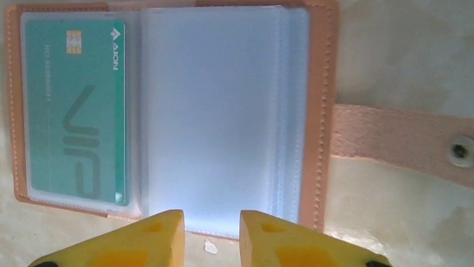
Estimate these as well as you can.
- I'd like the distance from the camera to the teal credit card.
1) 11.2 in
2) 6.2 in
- 2
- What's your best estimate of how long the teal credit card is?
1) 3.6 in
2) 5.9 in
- 1
